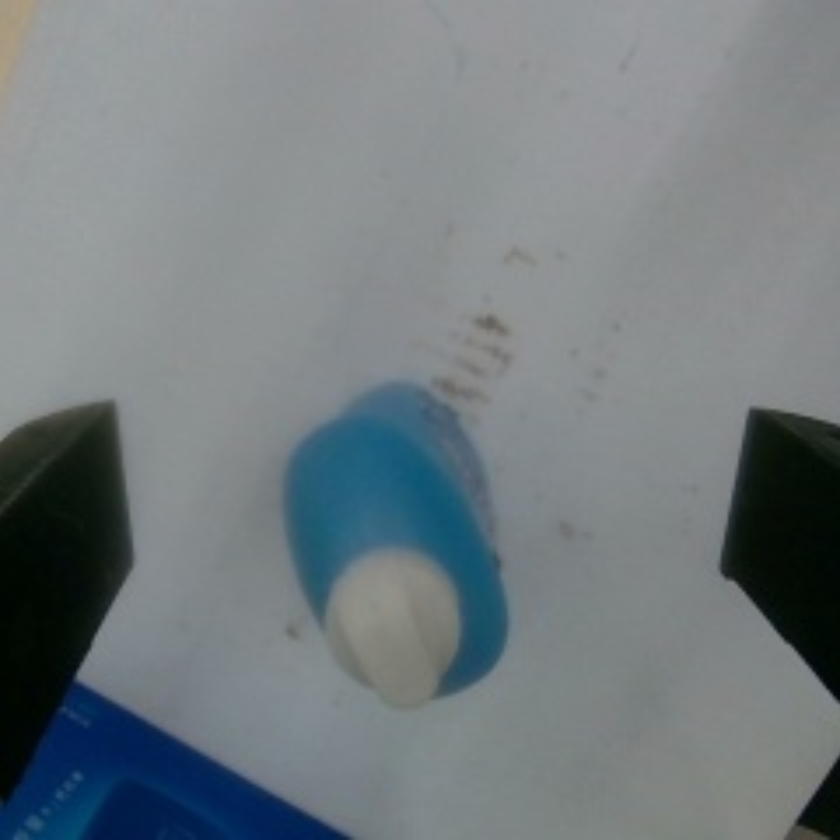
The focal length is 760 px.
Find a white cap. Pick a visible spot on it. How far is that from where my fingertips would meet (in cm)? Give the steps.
Where the fingertips would meet: at (415, 470), depth ≈ 11.4 cm
White cap: at (393, 628), depth ≈ 17.2 cm
Forward = object depth - fingertip depth = 17.2 - 11.4 = 5.8 cm
Right of the fingertips ≈ 0.0 cm
Down from the fingertips ≈ 4.0 cm
Straight-line distance = √(forward² + right² + down²) = √(5.8² + 0.0² + 4.0²) = 7.0 cm
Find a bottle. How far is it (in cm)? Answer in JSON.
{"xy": [390, 516], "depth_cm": 19.9}
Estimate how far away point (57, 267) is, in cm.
37.7
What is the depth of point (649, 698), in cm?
36.4
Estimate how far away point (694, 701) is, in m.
0.361
